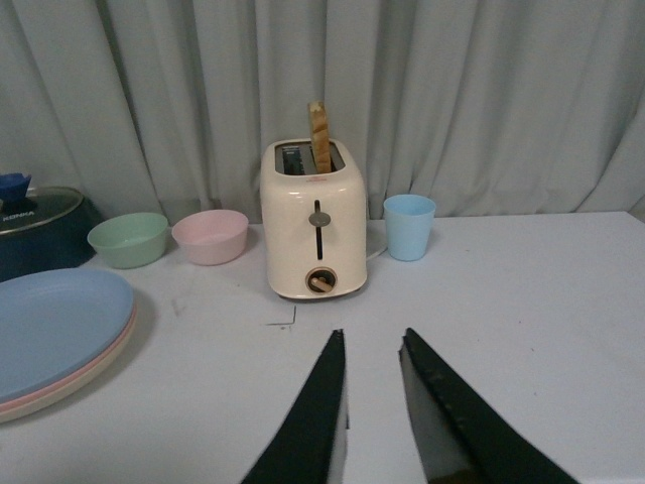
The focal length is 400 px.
<question>Would the blue plate at pixel column 61, row 317 be right of centre in a horizontally flipped copy of this image?
A: no
B: yes</question>
<answer>B: yes</answer>
<question>If someone blew on the pink bowl at pixel column 205, row 247 from the side facing away from the middle of the photo, which way would it drift in the image, left or right?
A: right
B: left</question>
<answer>A: right</answer>
